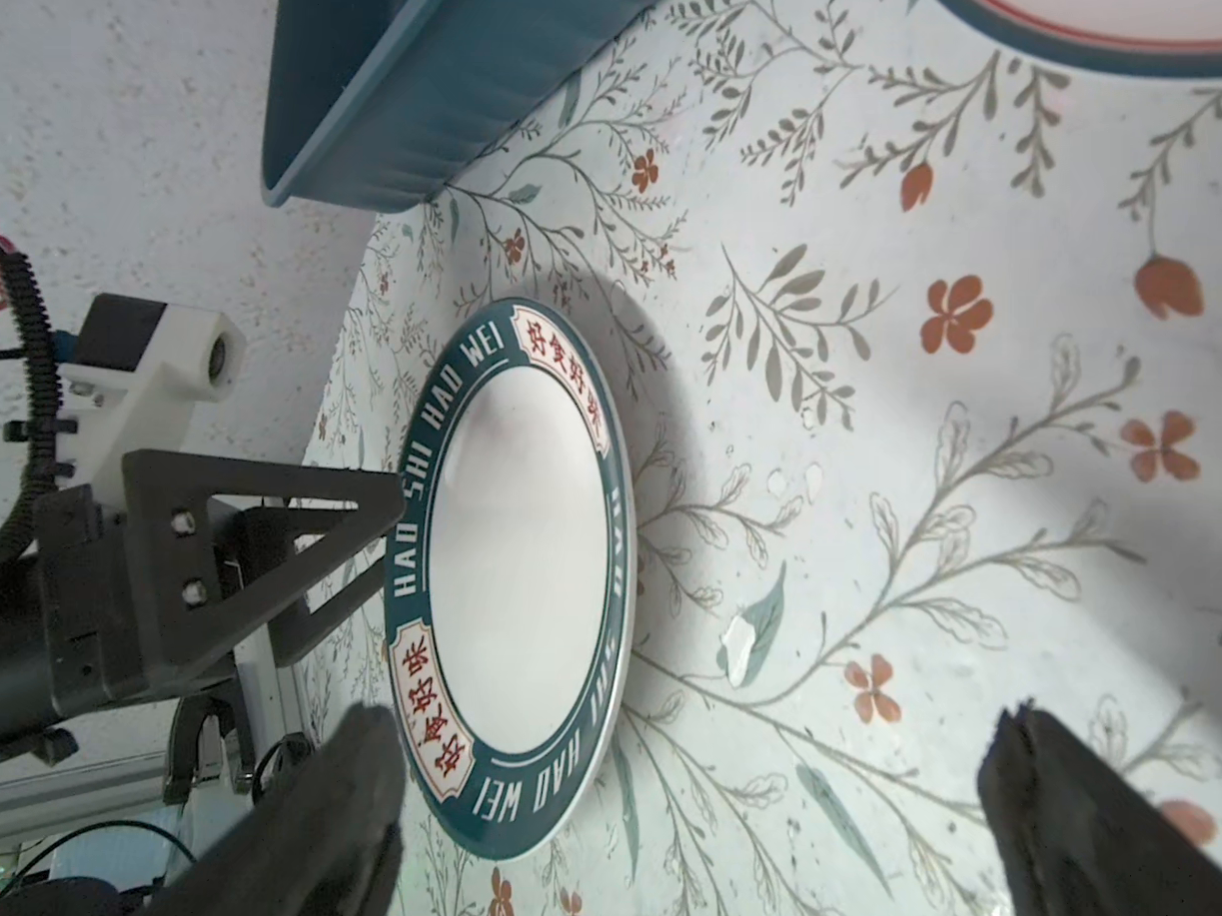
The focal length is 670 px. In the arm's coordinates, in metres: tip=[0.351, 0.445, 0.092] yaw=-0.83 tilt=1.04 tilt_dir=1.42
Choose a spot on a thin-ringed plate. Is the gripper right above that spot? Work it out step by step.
Thin-ringed plate: at (511, 560)
Going straight down, the gripper lands at: (934, 688)
Error right in the image: about -0.172 m
Error up in the image: about 0.026 m
Image right, in the arm's axes = (cos(yaw), sin(yaw)) = (cos(-0.83), sin(-0.83)) = (0.675, -0.738)
Image up, in the arm's axes = (-sin(yaw), cos(yaw)) = (0.738, 0.675)
Move = error right * image right + error up * image up = -0.172 * (0.675, -0.738) + 0.026 * (0.738, 0.675) = (-0.097, 0.144) m
New position = tip + move = (0.351, 0.445) + (-0.097, 0.144) = (0.254, 0.589) m
Length of the move = sqrt((-0.097)^2 + 0.144^2) = 0.174 m
Lined up (within 0.02 m)? 0.174 >= 0.02, so no
